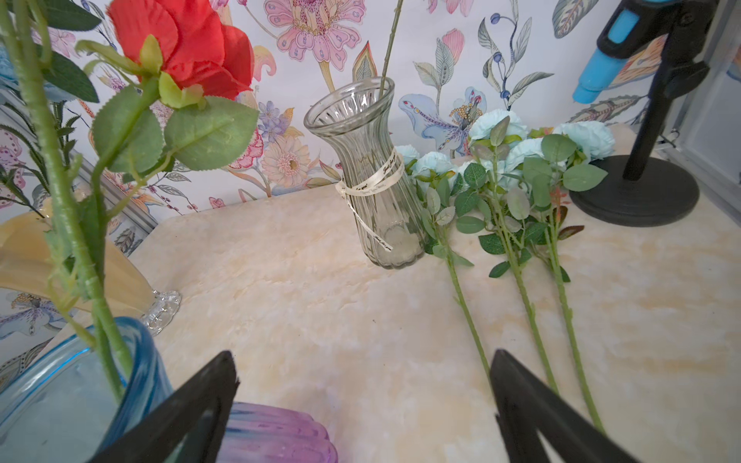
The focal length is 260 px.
How far in front of the tool tip does the red rose at pixel (207, 49) sit along the gripper's axis, ignoring sideways offset? Answer in centimetres. Round it. Answer: 12 centimeters
gripper pushed 28 centimeters where it points... still short of the vase at pixel (353, 132)? Answer: No
How far above or below the gripper's pointing line is the red rose at pixel (207, 49) in the wrist camera image? Answer in centimetres. Round it. Answer: Up by 11 centimeters
